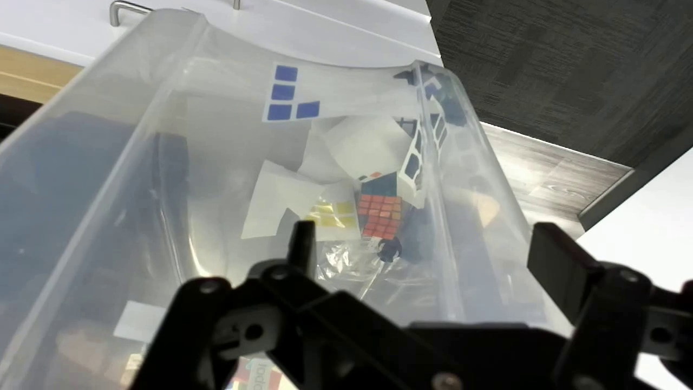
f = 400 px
### Depth estimate for the spot at pixel (654,183), please. Use m.
1.56

### Depth estimate for the spot at pixel (535,165), please. Use m.
1.61

### Depth estimate for the spot at pixel (520,194), please. Use m.
1.73

### Depth estimate for the spot at pixel (447,59), please. Use m.
1.27

